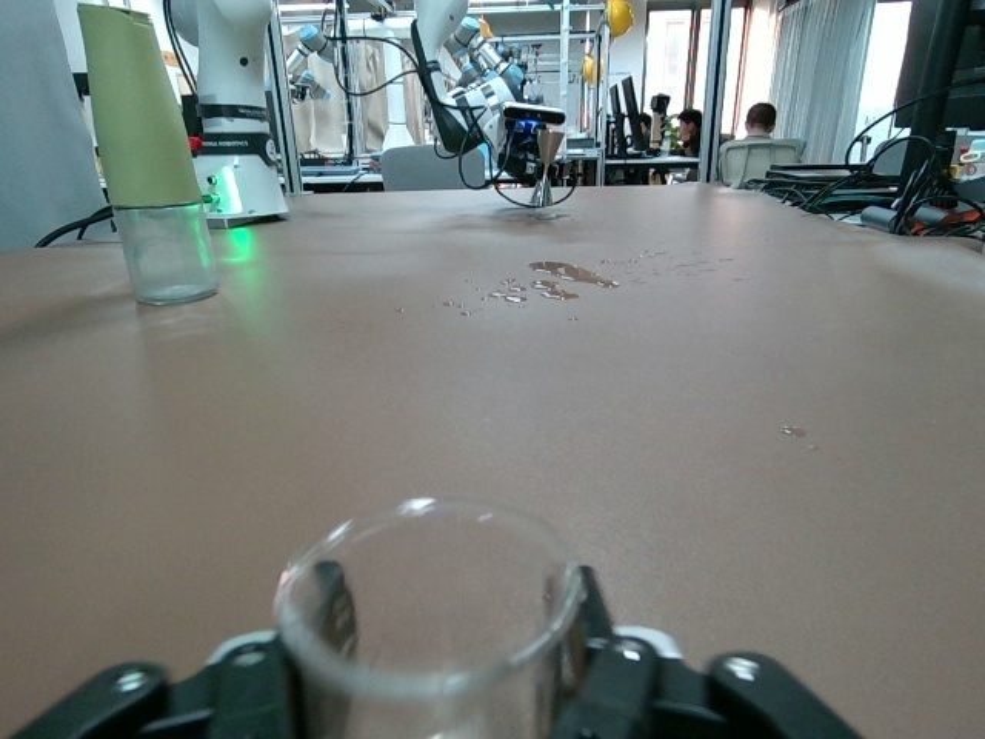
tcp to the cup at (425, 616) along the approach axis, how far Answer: About 0.7 cm along the axis.
